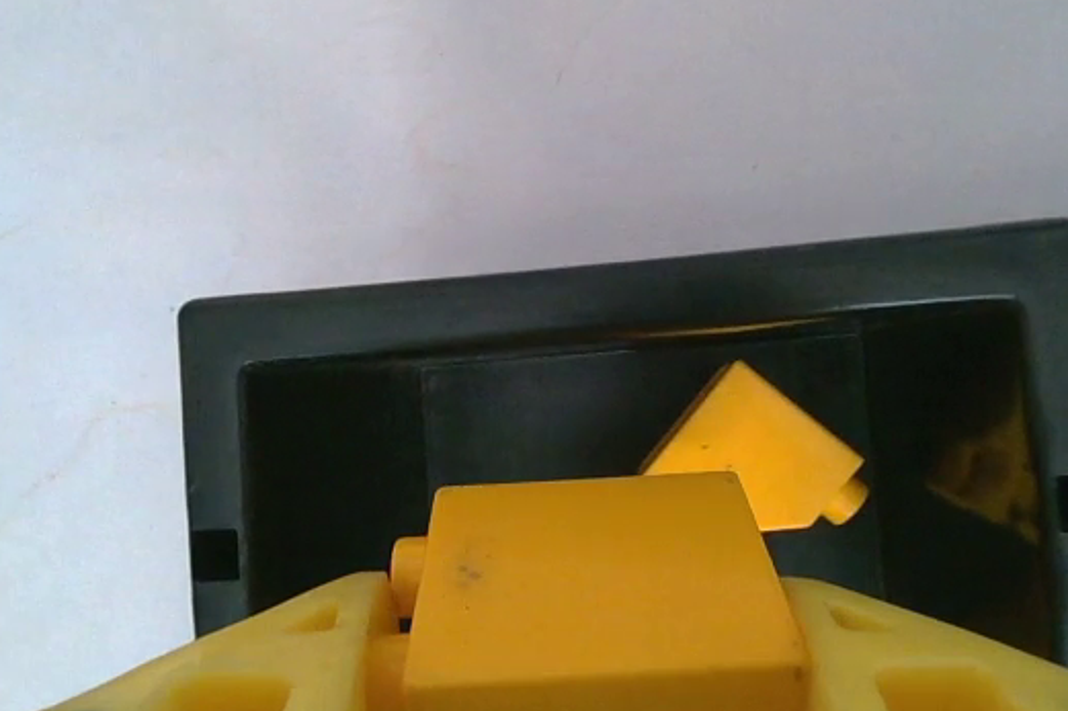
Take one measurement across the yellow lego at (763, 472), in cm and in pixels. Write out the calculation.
Actual size ≈ 2.9 cm
Edges: (688, 412), (817, 516)
Size in the image = √((817 − 688)² + (516 − 412)²) = 166 px
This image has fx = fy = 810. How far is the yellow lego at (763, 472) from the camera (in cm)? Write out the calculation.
Distance = focal length × actual size / size in the image = 810 × 2.9 / 166 = 14.2 cm
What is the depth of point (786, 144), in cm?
17.8
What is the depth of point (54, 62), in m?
0.200
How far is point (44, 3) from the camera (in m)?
0.201
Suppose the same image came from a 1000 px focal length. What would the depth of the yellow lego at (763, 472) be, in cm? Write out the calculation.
Distance = focal length × actual size / size in the image = 1000 × 2.9 / 166 = 17.5 cm
